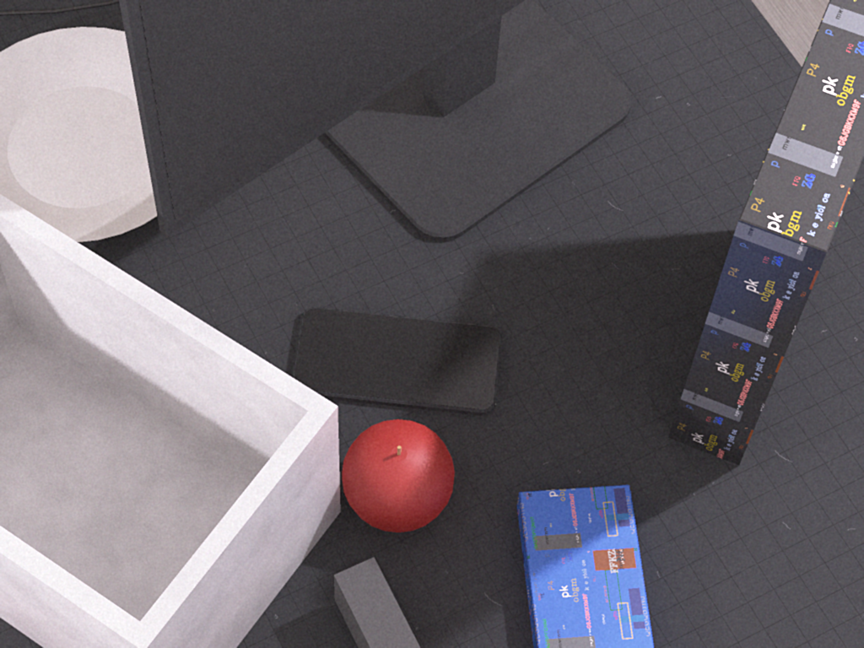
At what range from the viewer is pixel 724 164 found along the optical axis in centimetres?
152.8

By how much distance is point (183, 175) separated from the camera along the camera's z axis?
4.262 ft

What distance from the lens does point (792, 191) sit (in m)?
1.153

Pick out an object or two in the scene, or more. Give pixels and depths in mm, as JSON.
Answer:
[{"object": "box", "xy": [779, 241], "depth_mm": 1145}]

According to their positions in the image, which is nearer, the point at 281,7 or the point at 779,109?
the point at 281,7

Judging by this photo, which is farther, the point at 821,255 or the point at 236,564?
the point at 236,564

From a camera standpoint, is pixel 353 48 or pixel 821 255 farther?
pixel 353 48

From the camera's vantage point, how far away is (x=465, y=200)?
149.2 cm

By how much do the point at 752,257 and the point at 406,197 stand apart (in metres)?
0.392

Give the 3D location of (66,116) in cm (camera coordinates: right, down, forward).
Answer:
(-29.3, -16.6, 152.5)

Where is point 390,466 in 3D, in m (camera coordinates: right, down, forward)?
(-0.029, 0.098, 1.310)

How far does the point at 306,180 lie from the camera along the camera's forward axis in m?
1.508

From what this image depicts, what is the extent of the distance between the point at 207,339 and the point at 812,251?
0.392m

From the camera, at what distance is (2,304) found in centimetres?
139.3

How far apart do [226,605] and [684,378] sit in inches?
15.84

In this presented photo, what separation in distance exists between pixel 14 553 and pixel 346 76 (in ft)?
1.366

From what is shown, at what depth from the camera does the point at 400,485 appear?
4.291ft

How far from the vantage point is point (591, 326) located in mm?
1452
